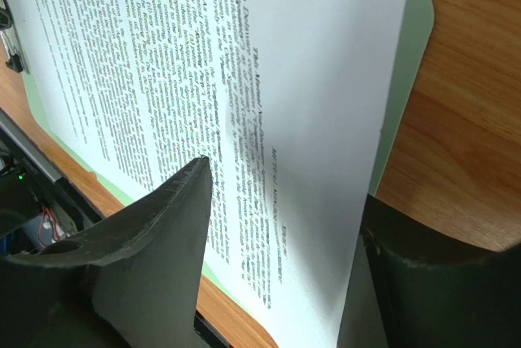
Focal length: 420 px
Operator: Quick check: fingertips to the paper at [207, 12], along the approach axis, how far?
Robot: approx. 47mm
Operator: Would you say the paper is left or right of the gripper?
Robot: left
